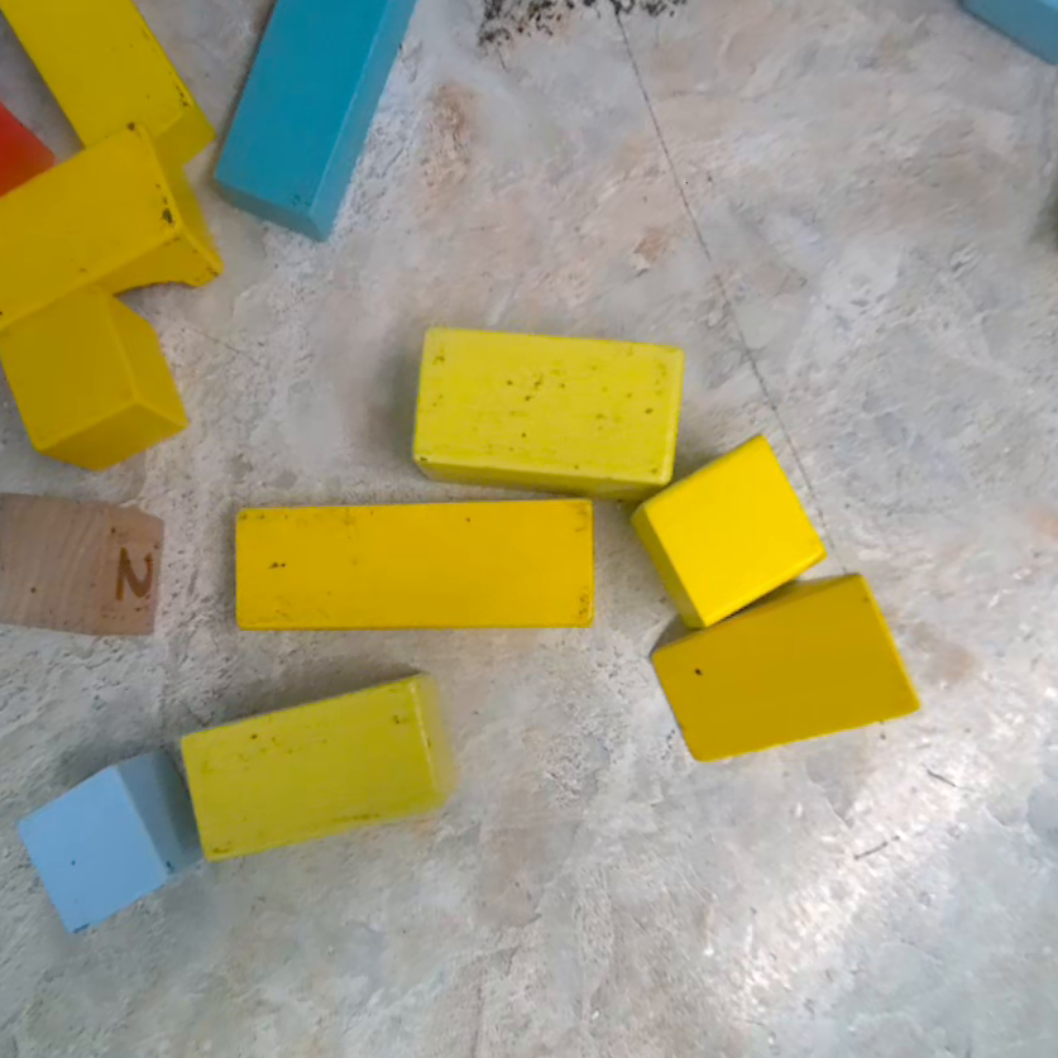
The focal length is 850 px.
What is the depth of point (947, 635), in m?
0.207
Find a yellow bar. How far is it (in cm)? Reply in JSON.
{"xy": [540, 412], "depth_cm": 19.2}
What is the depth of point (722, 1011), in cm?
21.3
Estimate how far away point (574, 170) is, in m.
0.217
